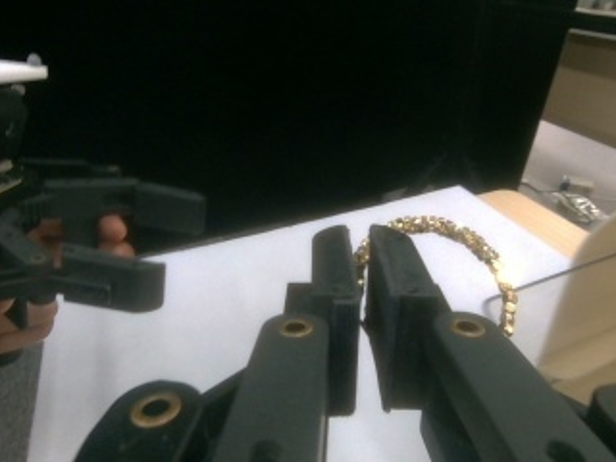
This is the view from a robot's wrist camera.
Q1. How far back from the lens is the surface at (185, 131)? I need it in centimetres. Tell me briefly.
A1. 93.0 cm from the camera.

Q2. What depth would a depth sensor at the camera report for the surface at (18, 25)? I need it in centimetres. Tell me briefly.
A2. It's 72.7 cm away.

Q3. how far is the surface at (509, 89) from the surface at (18, 25) in real life
I need it in centimetres. Tell me briefly.
A3. They're about 121.7 cm apart.

Q4. 68 cm: is the surface at (426, 101) farther than that from the camera?
A4. Yes

Q5. distance from camera to the surface at (256, 62)? I need it in centimetres. Tell me briefly.
A5. Maybe 92.8 cm.

Q6. How far would I have to move to get from the surface at (210, 351) to the surface at (426, 101) in a straight line? I need it in centimetres. Tell me briefly.
A6. Just about 105.8 cm.

Q7. How much more depth does the surface at (509, 89) have than the surface at (210, 351)? I need it in centimetres. Tell me briefly.
A7. Around 89.4 cm, I think.

